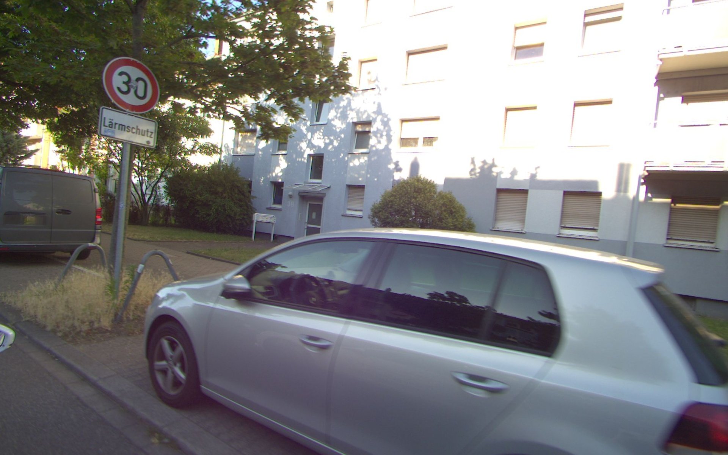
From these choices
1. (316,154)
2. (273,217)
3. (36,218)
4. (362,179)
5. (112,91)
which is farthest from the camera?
(273,217)

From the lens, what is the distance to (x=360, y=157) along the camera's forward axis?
55.0ft

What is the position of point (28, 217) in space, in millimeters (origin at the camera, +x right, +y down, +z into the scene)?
(-6033, -344, 6692)

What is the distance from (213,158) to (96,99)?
12.2 metres

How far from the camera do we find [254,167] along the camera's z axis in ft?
67.4

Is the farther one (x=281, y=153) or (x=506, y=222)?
(x=281, y=153)

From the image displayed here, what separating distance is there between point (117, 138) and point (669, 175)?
1288 centimetres

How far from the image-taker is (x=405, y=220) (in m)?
11.8

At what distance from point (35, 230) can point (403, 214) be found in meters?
8.84

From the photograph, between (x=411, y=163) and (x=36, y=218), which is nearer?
(x=36, y=218)

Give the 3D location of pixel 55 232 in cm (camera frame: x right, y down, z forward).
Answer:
(-613, -10, 738)

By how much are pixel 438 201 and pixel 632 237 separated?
17.3ft

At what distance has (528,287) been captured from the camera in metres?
1.64

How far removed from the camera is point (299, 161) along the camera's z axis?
18741mm

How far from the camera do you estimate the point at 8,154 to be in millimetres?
24940

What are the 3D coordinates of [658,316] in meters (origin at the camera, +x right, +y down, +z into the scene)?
(1.15, 0.30, 1.46)

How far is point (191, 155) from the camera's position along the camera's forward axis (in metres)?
20.0

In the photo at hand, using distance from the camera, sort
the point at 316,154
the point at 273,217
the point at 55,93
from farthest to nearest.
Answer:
the point at 273,217, the point at 316,154, the point at 55,93

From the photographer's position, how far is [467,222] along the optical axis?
1214cm

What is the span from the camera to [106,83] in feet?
13.6

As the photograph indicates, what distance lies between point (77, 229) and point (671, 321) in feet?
31.2

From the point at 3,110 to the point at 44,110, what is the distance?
1753 mm

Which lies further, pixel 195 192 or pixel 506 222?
pixel 195 192
